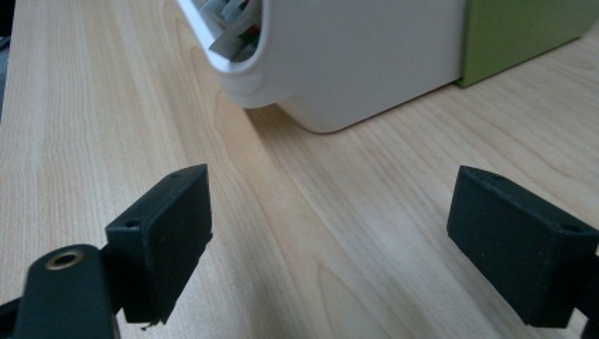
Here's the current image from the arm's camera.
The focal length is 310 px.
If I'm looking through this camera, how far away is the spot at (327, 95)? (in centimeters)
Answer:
14.3 cm
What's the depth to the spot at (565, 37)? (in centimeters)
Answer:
20.4 cm
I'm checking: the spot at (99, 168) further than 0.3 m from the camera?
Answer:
no
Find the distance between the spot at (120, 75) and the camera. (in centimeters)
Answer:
21.1 cm
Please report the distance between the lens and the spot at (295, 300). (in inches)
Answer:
4.7 in
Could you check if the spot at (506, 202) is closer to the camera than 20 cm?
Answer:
yes
